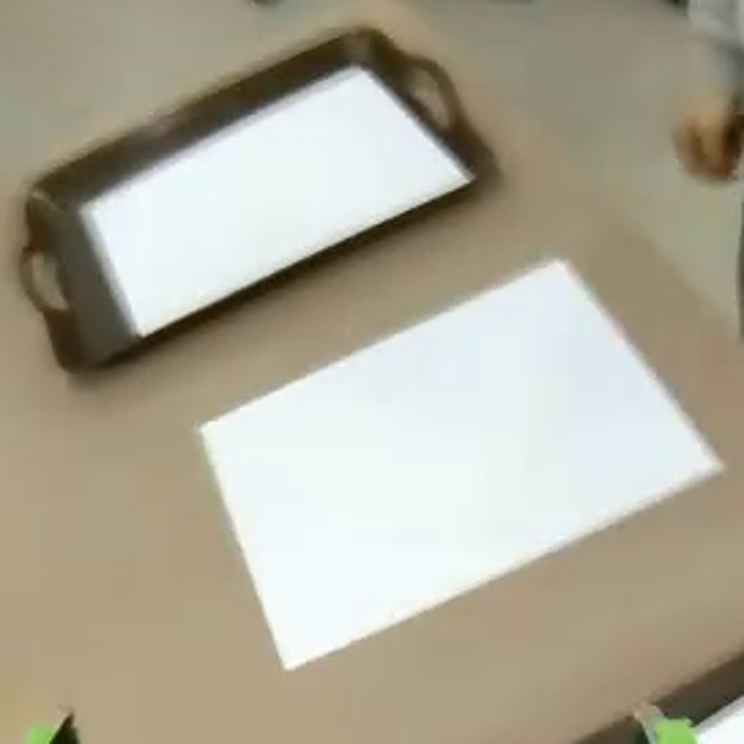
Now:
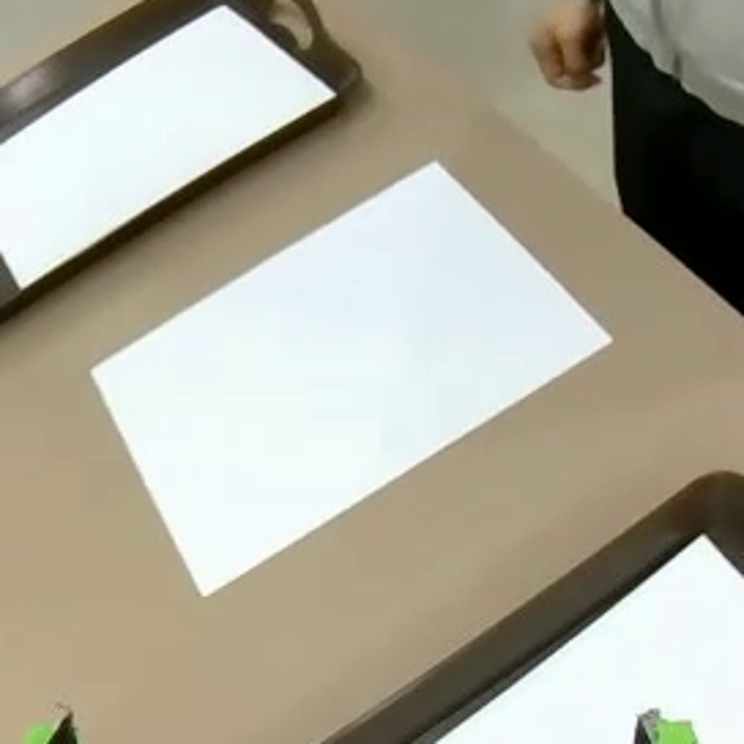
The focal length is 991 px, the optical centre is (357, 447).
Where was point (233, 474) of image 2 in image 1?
[330, 553]
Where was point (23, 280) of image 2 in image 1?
[143, 326]
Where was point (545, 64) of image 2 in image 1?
[683, 153]
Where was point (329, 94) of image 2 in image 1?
[461, 178]
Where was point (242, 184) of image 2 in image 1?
[368, 259]
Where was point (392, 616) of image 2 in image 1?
[468, 716]
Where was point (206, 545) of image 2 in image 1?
[294, 618]
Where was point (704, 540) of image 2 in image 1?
out of view
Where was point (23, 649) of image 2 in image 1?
[102, 696]
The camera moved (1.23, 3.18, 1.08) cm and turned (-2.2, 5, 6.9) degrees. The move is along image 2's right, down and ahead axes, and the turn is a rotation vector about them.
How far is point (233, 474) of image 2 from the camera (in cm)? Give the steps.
Match in image 1: (330, 553)
Lens distortion: small
Without the rotation = (330, 553) rotated by (2.2, -5, -6.9) degrees = (254, 523)
Disparity in y = 523 − 474 = 49 px
Pixels from centre = 523 − 447 = 76 px
Depth = (focal length × move down − pixels from centre × move ahead) ÷ disparity = (991 × 3.18 − 76 × 1.08) ÷ 49 = (3151.38 − 82.08) ÷ 49 = 3069.3 ÷ 49 = 62.6 cm
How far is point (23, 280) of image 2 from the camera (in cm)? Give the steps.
Match in image 1: (143, 326)
Lens distortion: too large to triangulate
Estimated depth ≈ 75.4 cm
